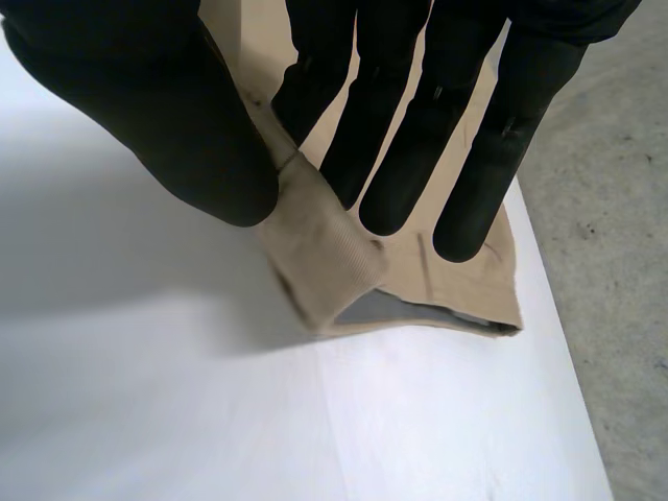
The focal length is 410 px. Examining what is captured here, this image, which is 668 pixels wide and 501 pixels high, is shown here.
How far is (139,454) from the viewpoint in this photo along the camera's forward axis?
14.5 centimetres

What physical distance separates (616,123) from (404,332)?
0.51m

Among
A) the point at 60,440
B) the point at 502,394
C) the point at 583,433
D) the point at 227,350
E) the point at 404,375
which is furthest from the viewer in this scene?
the point at 583,433

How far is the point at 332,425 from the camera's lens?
0.21 metres

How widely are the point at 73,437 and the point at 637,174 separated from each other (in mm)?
681

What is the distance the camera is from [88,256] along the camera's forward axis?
0.15 meters

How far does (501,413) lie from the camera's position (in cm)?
37.4

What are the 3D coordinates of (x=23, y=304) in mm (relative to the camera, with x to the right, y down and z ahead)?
(-100, 19, 132)

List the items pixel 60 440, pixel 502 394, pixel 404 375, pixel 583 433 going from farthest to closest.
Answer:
pixel 583 433
pixel 502 394
pixel 404 375
pixel 60 440

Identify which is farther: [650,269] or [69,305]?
[650,269]

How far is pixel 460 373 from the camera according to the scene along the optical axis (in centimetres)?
33.6

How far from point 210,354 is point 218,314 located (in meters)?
0.02

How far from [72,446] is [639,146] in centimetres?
69.1

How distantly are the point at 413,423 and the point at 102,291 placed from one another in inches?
8.26

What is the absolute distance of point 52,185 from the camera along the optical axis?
0.487ft

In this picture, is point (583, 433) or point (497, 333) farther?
point (583, 433)

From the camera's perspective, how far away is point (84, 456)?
0.438ft

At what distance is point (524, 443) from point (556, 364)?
0.17 metres

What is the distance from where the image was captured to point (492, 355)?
389 millimetres

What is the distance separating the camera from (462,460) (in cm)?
30.7

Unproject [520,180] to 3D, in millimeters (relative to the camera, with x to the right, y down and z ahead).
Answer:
(305, -108, 657)

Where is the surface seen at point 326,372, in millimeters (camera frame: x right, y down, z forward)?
(-2, 67, 221)

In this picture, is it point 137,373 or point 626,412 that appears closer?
point 137,373
